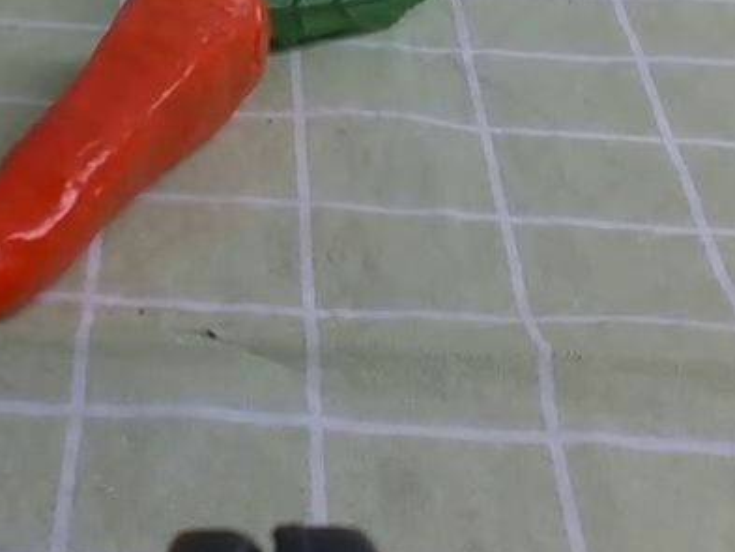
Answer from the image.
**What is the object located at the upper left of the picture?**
A shiny artificial-looking carrot or pepper

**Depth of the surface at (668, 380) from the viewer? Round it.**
Maybe 36 centimetres.

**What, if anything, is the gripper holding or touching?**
The gripper does not appear to be holding or touching anything.

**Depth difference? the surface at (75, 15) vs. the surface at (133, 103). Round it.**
8 centimetres behind.

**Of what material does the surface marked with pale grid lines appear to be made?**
It appears to be made of fabric.

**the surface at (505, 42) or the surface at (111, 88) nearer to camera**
The surface at (111, 88) is the nearer one.

